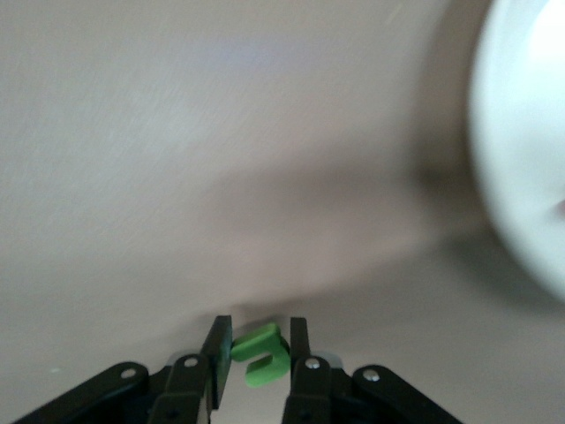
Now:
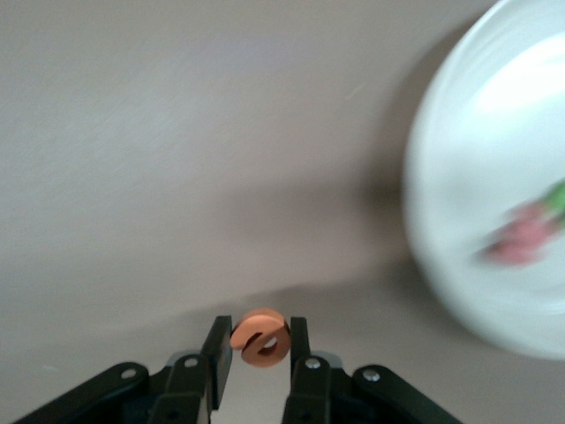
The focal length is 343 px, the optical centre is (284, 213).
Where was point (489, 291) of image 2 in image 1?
out of view
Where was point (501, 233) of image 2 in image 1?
out of view
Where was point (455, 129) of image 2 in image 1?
[523, 50]
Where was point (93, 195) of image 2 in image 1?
[88, 167]
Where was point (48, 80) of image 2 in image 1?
[23, 32]
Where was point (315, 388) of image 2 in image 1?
on the gripper
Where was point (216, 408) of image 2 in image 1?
on the gripper
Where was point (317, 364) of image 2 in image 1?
on the gripper
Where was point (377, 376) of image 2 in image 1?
on the gripper
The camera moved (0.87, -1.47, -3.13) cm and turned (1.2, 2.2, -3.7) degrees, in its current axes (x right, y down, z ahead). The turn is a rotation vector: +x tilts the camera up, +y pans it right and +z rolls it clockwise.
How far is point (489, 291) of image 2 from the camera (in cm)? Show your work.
Match in image 1: out of view, so can't triangulate
Depth ~ 19.0 cm
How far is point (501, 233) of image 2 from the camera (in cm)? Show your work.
Match in image 1: out of view, so can't triangulate
Depth ~ 18.9 cm
